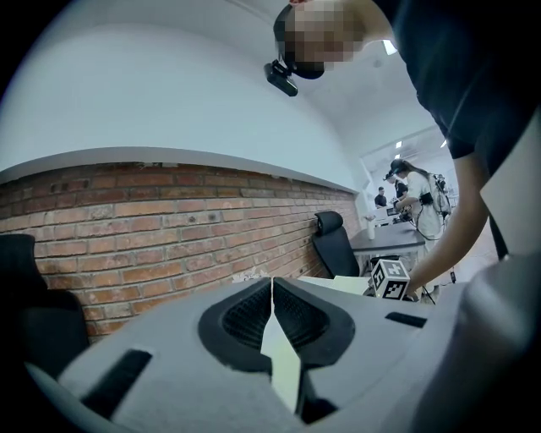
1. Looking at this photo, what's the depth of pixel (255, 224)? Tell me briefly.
67.4 centimeters or so.
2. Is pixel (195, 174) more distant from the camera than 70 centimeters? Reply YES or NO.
NO
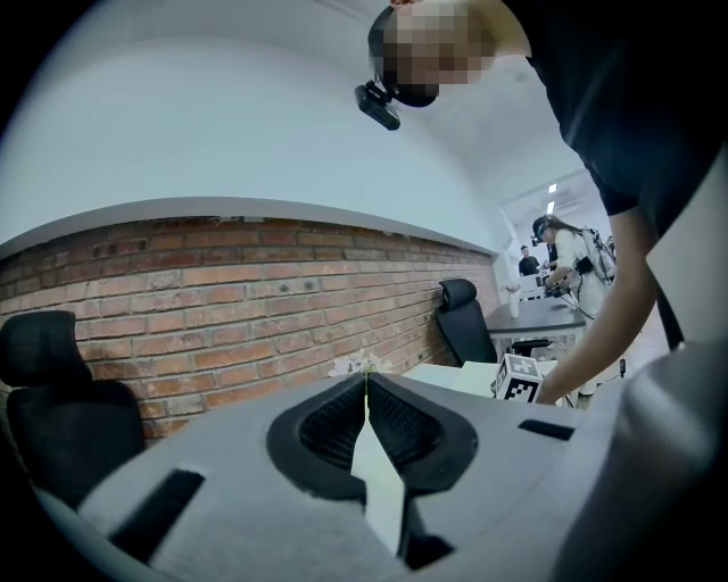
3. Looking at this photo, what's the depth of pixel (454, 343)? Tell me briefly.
81.8 centimeters or so.
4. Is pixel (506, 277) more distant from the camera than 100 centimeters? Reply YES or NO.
YES
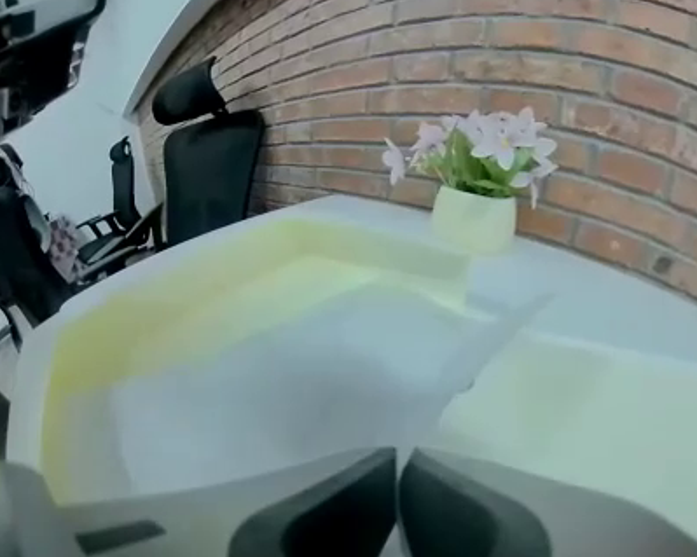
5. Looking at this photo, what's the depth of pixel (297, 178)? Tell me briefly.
77.9 centimeters or so.
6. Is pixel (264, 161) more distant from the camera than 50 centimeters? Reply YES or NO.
YES
